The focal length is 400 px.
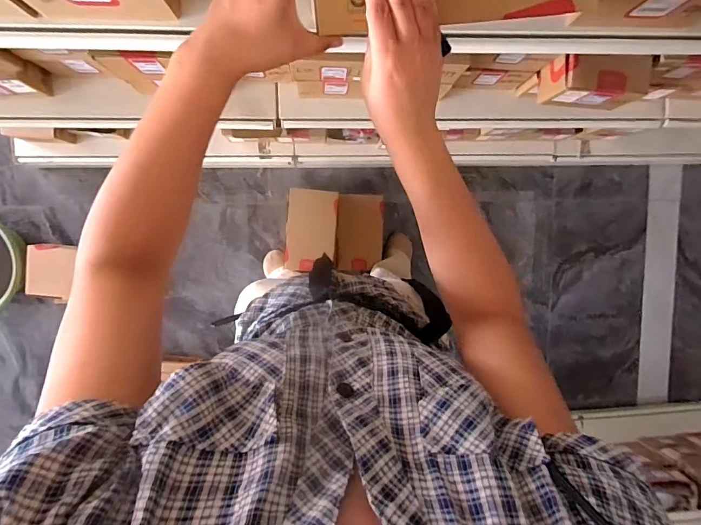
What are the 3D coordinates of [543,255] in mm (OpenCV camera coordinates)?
(798, -30, 1642)

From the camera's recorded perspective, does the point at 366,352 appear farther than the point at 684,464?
No

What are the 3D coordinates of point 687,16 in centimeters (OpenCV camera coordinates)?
(40.2, -29.4, 47.4)

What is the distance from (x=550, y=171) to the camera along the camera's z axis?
156.3 centimetres

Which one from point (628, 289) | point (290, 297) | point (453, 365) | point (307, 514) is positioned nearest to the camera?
point (307, 514)

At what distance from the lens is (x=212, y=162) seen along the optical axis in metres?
1.350

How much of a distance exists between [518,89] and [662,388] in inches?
59.56

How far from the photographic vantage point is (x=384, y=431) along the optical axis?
10.01 inches

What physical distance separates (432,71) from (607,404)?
173.4cm

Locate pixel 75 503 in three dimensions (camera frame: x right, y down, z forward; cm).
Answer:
(-13.2, 11.6, 19.2)

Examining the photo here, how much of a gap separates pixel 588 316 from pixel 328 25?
5.515ft

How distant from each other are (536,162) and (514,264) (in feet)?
1.401

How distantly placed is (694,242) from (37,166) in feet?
8.566

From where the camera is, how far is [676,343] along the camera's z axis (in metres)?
1.690

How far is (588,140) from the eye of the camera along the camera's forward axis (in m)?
1.366

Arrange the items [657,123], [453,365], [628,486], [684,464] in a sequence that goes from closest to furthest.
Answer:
[628,486] < [453,365] < [657,123] < [684,464]

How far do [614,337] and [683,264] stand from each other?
441 millimetres

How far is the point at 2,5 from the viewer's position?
0.437 meters

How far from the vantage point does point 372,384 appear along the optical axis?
0.289 metres

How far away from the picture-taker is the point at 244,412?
253 mm

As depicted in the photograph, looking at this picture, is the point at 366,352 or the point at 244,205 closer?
the point at 366,352

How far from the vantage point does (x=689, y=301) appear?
1678 millimetres

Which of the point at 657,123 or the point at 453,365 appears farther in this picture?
the point at 657,123
